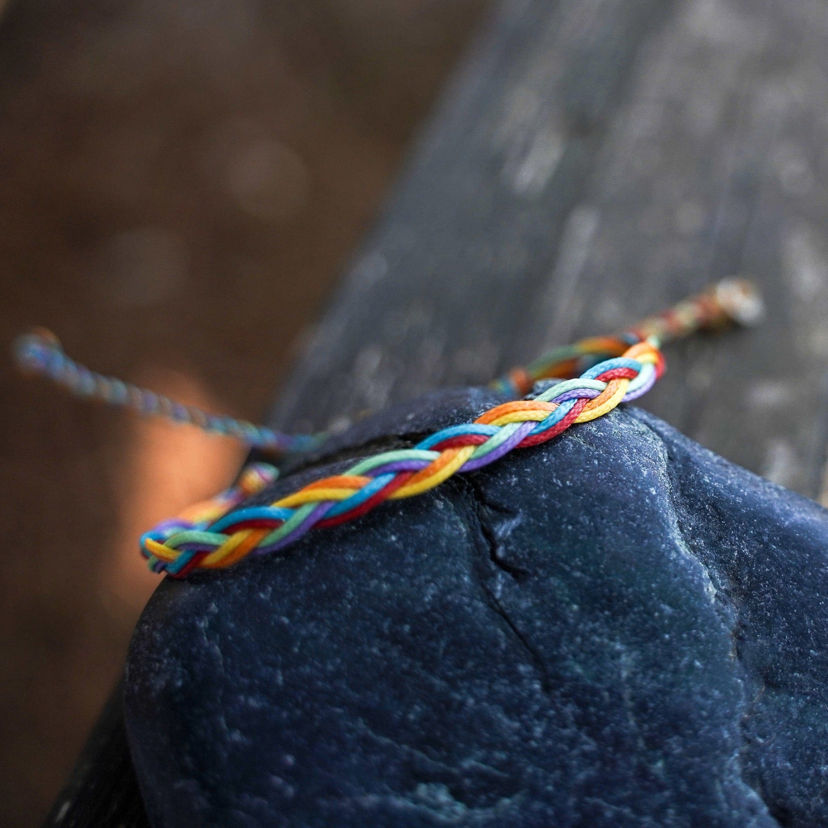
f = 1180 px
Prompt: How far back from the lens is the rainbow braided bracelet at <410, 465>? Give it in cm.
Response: 13

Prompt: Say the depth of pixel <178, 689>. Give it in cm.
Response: 13

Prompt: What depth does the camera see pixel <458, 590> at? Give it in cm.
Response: 13

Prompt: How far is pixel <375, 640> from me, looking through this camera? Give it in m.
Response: 0.13

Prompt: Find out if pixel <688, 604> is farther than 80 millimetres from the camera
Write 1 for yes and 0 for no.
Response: 1

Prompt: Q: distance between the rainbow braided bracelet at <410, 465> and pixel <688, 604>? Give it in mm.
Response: 35

